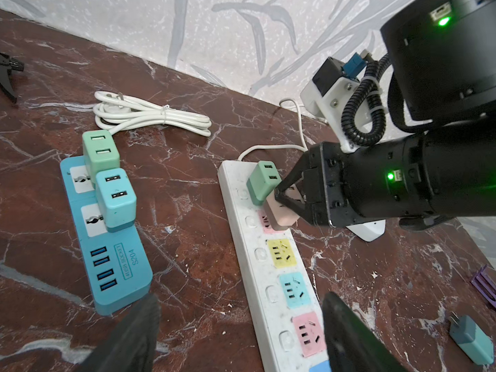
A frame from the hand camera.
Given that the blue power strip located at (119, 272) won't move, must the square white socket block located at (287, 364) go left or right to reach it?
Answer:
left
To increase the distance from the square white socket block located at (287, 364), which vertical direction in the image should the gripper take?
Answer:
up
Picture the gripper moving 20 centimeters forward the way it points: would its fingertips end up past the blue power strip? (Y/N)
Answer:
Y
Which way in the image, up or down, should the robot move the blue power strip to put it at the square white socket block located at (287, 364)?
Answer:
down
